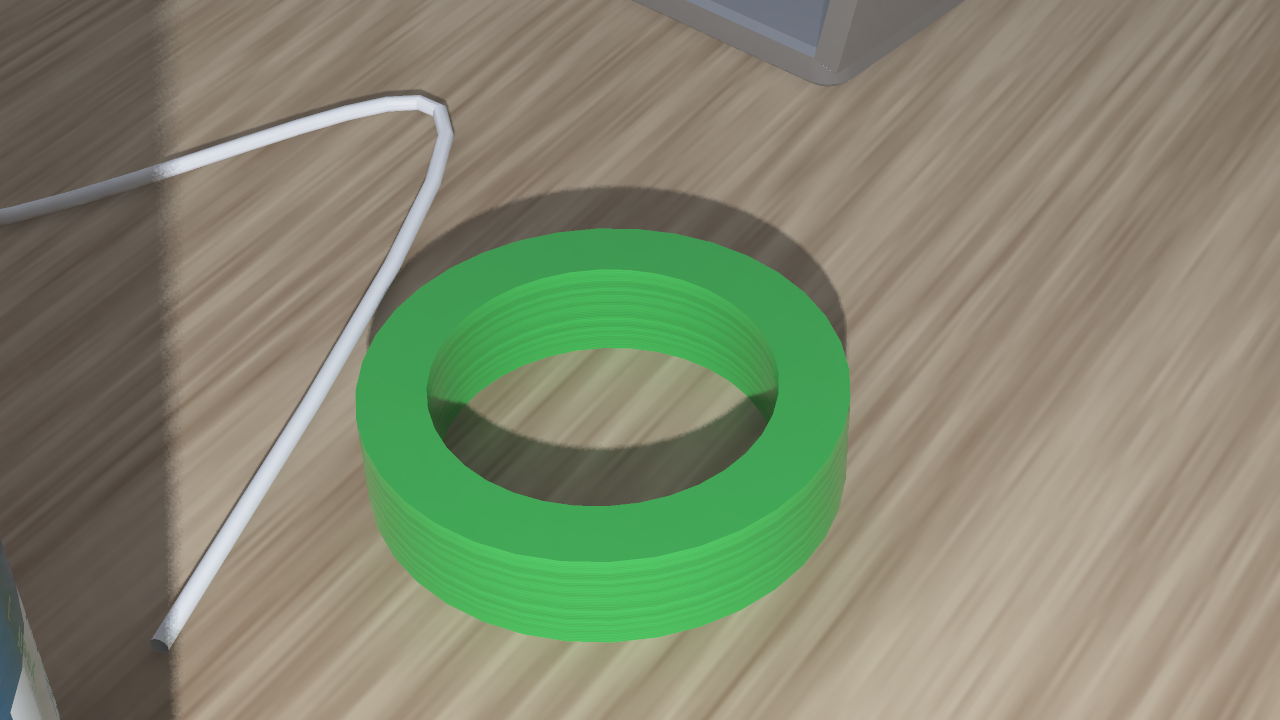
How far does the point at (822,386) lie from the point of view of this shot? Give it in inches. Format: JSON
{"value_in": 17}
Who's farther from the camera here, the point at (15,250) or the point at (808,523)? Format: JSON
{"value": "point at (15,250)"}
Camera-to-point at (390,367) range? Give it in inches. Format: JSON
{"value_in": 17}
Which one is more distant from the lens: the point at (1076,382) or the point at (643,150)? Format: JSON
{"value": "point at (643,150)"}
